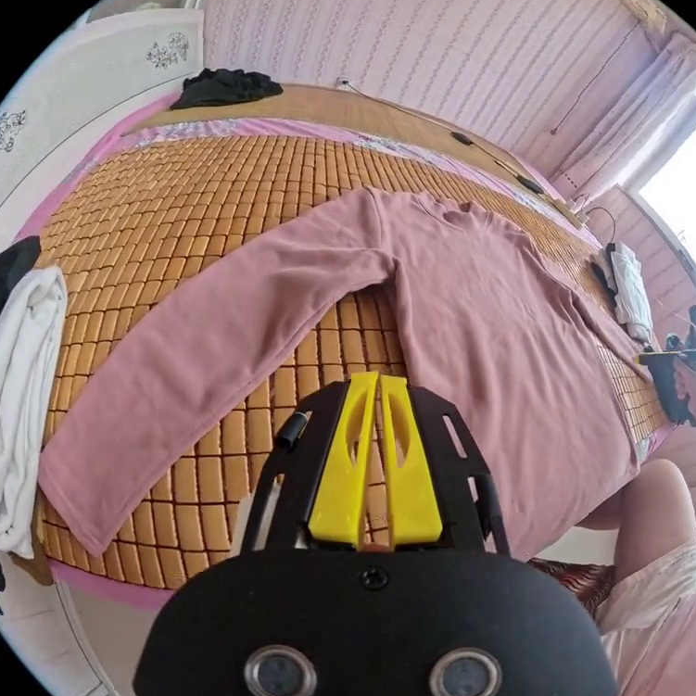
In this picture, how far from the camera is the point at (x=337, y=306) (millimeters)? ~316 millimeters
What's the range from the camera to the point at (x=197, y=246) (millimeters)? ~325 millimeters
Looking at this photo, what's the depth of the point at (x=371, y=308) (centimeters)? ~32 centimeters
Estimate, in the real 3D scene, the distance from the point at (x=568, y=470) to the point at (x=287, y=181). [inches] ~27 inches
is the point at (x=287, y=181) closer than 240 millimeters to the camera no
